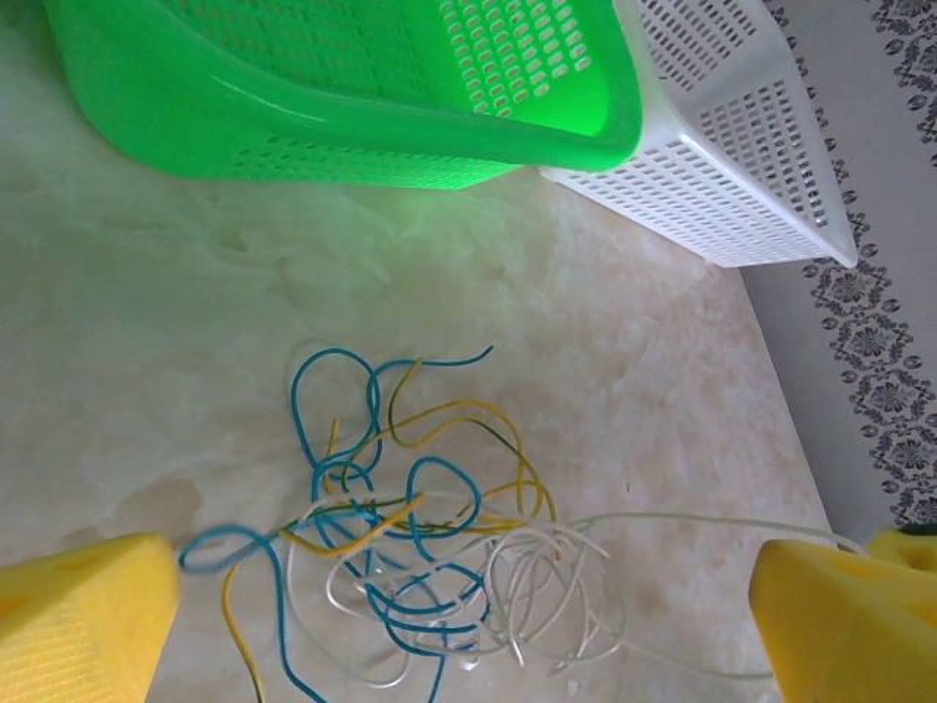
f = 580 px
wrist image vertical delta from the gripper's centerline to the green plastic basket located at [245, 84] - Up 2.8 in.
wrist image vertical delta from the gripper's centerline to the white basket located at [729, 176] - Up 0.8 in.
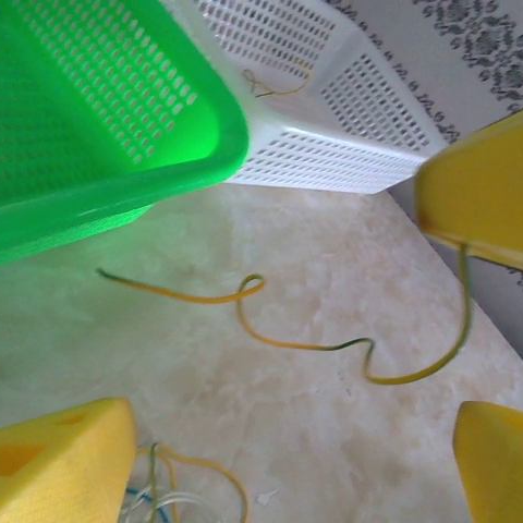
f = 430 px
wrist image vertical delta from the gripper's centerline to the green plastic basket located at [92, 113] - Up 1.4 in.
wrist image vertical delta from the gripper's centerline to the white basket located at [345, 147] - Up 0.2 in.
